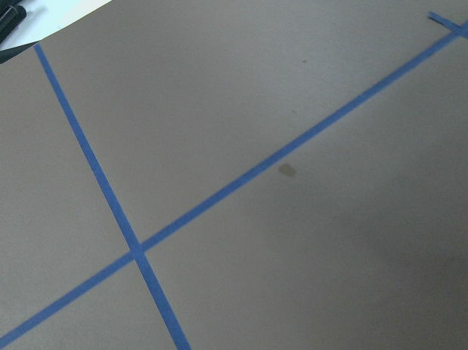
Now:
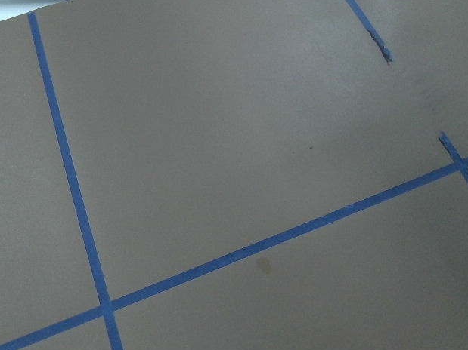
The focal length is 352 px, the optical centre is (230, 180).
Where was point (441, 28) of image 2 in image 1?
out of view
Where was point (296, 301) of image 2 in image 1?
[330, 190]
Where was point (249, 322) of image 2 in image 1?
[286, 223]
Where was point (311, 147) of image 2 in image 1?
[304, 64]
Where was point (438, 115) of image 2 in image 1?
[420, 3]
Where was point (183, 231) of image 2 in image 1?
[199, 165]
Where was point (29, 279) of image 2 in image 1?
[59, 247]
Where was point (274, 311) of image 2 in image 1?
[309, 206]
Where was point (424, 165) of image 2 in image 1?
[422, 42]
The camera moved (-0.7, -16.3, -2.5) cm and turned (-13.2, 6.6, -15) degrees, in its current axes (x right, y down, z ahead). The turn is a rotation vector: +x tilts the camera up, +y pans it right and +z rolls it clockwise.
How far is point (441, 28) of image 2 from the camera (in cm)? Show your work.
In image 1: out of view, so can't triangulate
Estimated depth ≈ 44.8 cm
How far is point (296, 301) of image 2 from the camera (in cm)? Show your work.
In image 1: (330, 190)
Lens distortion: small
Without the rotation = (330, 190) rotated by (13.2, -6.6, 15) degrees = (293, 130)
Parallax in y = 130 − 301 = -171 px
Pixels from centre = 130 − 180 = -50 px
Depth = (focal length × move down − pixels from centre × move ahead) ÷ parallax = (352 × (-16.3) − (-50) × (-2.5)) ÷ (-171) = (-5737.6 − 125) ÷ (-171) = -5862.6 ÷ (-171) = 34.3 cm
